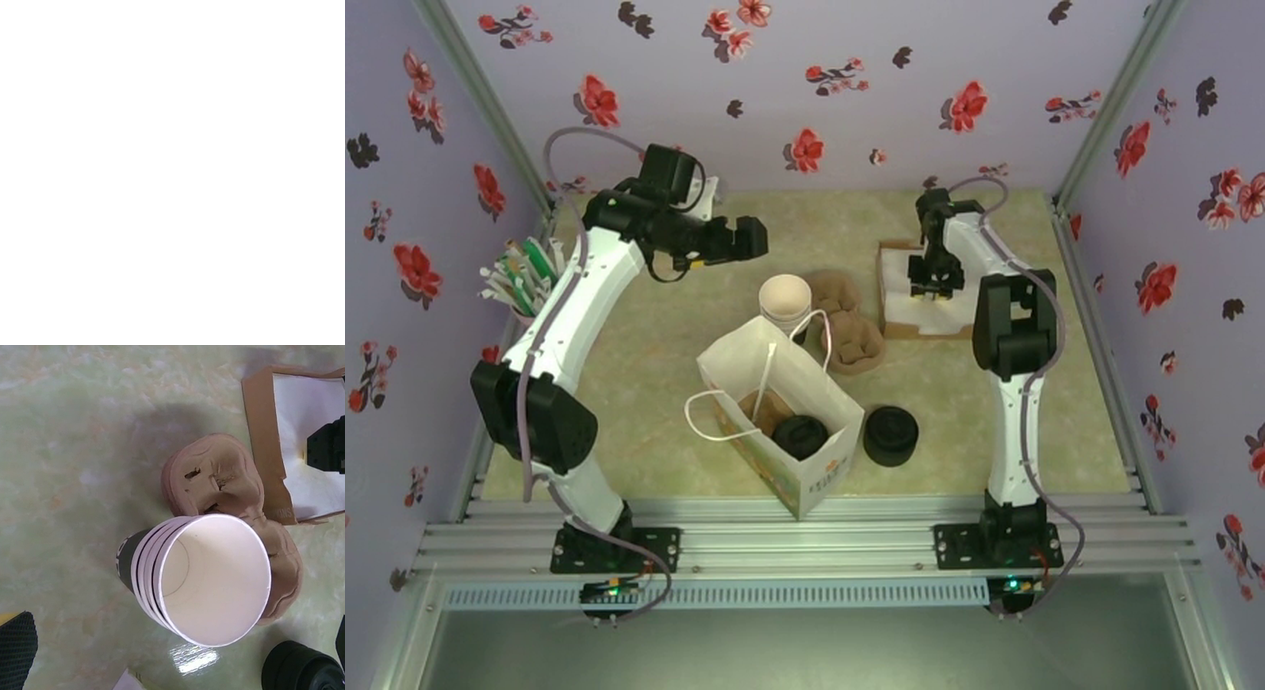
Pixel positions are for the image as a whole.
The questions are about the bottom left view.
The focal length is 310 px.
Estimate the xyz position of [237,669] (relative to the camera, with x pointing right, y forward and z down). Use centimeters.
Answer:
(8.4, 40.1, 19.6)

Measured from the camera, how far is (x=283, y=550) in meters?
0.36

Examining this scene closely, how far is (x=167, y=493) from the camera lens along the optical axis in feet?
1.02

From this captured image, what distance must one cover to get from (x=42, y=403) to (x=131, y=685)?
298 millimetres

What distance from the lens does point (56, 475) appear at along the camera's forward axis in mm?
321

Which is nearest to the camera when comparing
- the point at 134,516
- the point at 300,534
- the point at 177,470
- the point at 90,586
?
the point at 177,470

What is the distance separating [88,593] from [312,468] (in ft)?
1.12

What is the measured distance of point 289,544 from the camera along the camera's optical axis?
36.3 centimetres

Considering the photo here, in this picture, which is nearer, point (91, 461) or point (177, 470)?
point (177, 470)

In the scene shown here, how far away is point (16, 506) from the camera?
1.001 feet

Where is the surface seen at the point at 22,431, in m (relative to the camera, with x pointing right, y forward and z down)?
(-0.148, 0.310, -0.085)

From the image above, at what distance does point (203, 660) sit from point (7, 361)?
0.39 meters

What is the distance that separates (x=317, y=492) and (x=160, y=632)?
29.1cm

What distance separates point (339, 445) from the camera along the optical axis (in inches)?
14.07

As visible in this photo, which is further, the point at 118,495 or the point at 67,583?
the point at 118,495

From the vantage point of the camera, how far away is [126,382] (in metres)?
0.36

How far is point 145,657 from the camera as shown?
351mm
